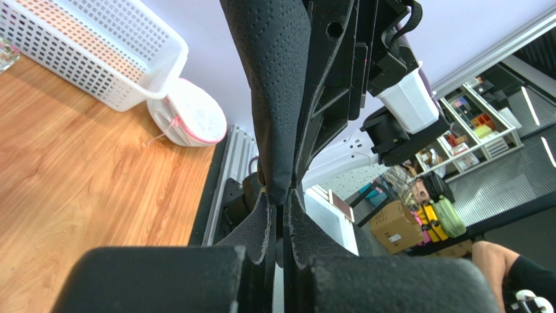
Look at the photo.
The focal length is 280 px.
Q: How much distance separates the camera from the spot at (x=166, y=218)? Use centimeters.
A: ~50.1 centimeters
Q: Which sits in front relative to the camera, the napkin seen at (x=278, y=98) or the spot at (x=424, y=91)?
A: the napkin seen at (x=278, y=98)
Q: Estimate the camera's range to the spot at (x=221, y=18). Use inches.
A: ~25.6 inches
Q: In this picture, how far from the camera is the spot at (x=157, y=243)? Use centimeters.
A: ~46.3 centimeters
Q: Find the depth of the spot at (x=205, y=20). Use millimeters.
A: ~649 millimeters
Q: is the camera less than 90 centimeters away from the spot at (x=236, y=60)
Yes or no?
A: yes
